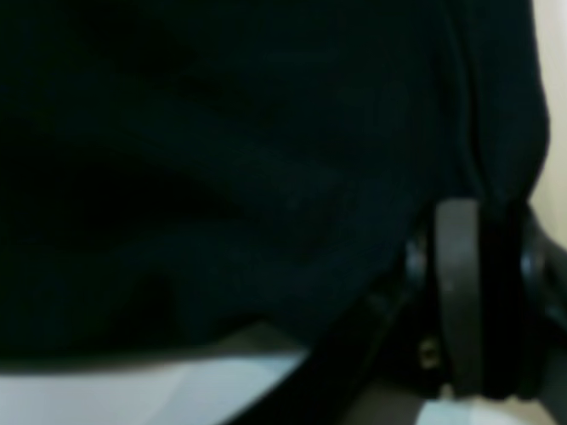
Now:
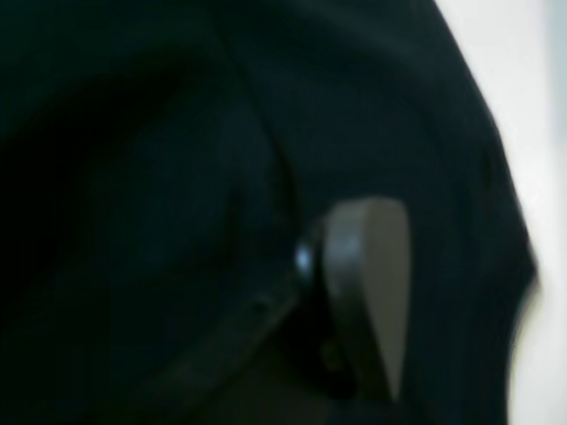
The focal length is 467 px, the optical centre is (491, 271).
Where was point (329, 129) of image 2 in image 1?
out of view
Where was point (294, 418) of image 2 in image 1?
on the gripper
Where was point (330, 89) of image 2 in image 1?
out of view
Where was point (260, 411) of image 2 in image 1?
on the gripper
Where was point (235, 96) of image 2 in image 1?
out of view
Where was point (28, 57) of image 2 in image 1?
out of view
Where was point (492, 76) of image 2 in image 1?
out of view
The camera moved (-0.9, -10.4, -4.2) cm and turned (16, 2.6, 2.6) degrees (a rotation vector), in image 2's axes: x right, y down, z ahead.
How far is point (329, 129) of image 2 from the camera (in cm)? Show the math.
Same point in image 1: out of view, so can't triangulate
Depth ≈ 20.0 cm
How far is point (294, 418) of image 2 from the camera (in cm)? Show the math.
Same point in image 1: it moves with the camera, so can't triangulate
Depth ≈ 8.2 cm
